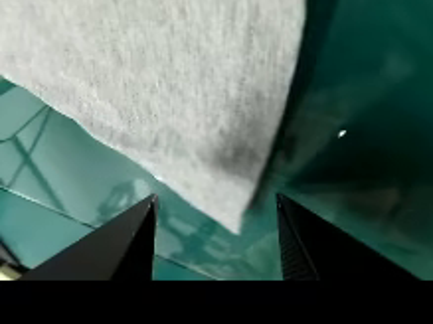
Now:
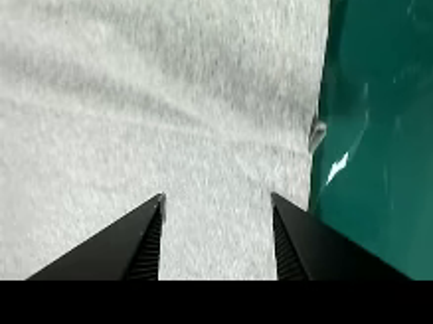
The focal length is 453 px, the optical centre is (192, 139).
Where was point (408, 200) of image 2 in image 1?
out of view
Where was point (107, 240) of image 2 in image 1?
on the gripper
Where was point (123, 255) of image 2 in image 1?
on the gripper
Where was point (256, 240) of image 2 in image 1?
out of view
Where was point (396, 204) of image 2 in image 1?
out of view
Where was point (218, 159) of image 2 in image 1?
out of view
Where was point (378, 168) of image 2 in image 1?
out of view
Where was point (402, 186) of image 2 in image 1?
out of view
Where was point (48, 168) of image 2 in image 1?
out of view
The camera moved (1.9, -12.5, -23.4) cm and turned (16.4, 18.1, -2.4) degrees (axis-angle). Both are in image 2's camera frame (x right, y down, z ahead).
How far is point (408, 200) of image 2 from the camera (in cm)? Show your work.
Same point in image 1: out of view, so can't triangulate
Depth ~ 24.9 cm
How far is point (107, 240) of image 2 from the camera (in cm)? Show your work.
Same point in image 1: it moves with the camera, so can't triangulate
Depth ~ 12.6 cm
